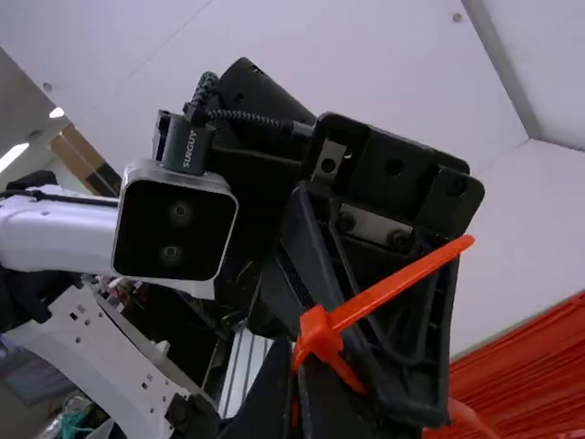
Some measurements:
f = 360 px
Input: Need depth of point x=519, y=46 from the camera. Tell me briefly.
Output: It's about 65.2 cm away.
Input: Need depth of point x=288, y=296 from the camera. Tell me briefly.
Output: It's about 12.3 cm away.
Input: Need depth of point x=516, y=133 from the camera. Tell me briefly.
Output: It's about 76.1 cm away.
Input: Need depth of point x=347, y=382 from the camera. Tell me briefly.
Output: It's about 8.1 cm away.
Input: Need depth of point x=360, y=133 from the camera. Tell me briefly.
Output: It's about 13.8 cm away.
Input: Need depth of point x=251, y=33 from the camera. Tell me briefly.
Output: It's about 68.8 cm away.
